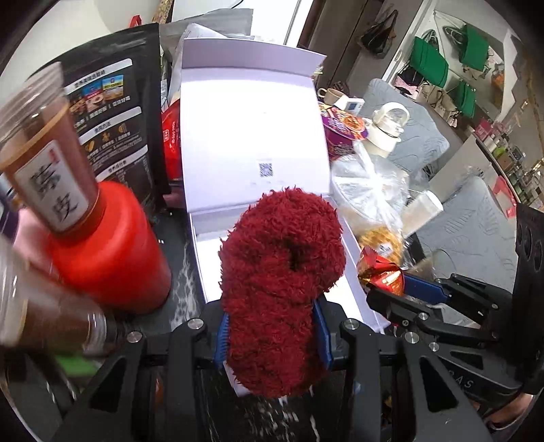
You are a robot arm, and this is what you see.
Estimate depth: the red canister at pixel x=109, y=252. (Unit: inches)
Depth: 5 in.
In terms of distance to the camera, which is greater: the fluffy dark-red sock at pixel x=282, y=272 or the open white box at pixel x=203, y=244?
Probably the open white box.
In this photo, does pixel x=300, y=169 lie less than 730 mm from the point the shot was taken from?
yes
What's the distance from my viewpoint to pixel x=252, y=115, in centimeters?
It's 27 cm away.
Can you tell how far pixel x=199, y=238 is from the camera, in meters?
I'd estimate 0.29 m.
